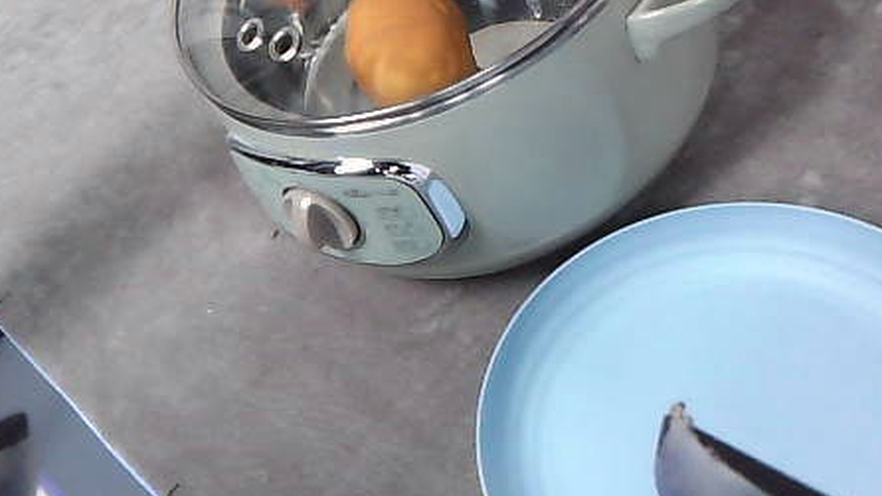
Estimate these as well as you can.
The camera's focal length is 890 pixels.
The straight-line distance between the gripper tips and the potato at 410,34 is 12.4 in.
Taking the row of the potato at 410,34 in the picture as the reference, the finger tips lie below it.
